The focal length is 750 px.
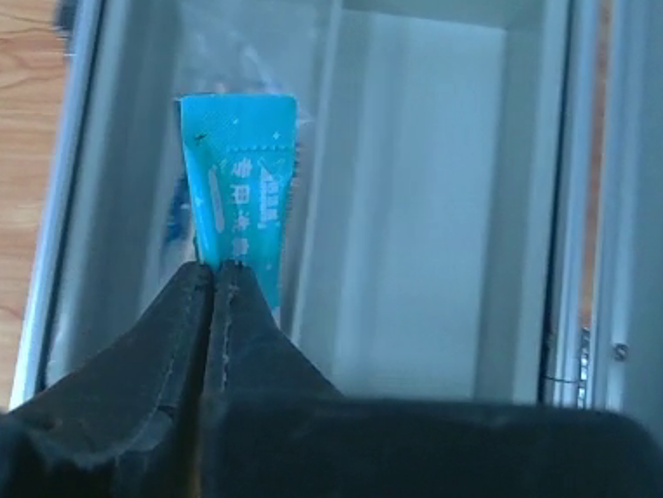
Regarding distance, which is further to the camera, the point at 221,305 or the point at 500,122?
the point at 500,122

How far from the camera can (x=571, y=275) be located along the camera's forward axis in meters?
0.227

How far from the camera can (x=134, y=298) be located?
23.7 centimetres

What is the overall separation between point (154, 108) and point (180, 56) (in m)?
0.022

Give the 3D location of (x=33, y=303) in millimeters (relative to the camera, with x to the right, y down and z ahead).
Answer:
(-87, 16, 210)

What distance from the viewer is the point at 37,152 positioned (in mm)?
328

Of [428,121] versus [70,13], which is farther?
[428,121]

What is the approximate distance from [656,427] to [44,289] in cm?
17.7

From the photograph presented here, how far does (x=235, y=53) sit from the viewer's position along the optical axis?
0.254 meters

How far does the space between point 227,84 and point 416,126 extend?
0.068m

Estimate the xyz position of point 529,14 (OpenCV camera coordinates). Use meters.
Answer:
(0.065, -0.078, 0.251)

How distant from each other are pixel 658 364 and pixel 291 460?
0.213 m

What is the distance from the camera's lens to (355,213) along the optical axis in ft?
0.850

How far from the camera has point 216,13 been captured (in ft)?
0.833

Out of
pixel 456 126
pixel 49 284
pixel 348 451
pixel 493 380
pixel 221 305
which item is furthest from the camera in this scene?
pixel 456 126

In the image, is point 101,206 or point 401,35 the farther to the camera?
point 401,35

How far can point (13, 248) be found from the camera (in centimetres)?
32.4

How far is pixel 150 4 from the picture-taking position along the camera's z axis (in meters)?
0.237

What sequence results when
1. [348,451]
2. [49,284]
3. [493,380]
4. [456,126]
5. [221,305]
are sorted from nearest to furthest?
[348,451], [221,305], [49,284], [493,380], [456,126]

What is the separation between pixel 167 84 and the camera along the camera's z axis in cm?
24.2

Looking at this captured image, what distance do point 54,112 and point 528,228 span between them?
21.7 centimetres

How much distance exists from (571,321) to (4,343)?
23.5 cm

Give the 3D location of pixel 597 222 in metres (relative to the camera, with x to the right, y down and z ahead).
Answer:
(0.076, -0.008, 0.227)
